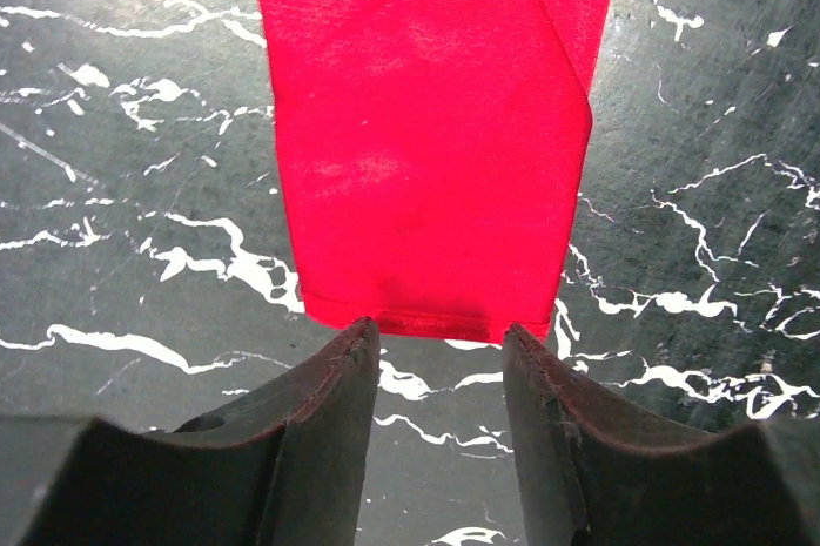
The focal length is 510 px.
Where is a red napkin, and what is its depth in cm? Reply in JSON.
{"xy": [432, 73], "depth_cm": 15.1}
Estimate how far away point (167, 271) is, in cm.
17.6
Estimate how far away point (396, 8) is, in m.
0.144
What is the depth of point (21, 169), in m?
0.160
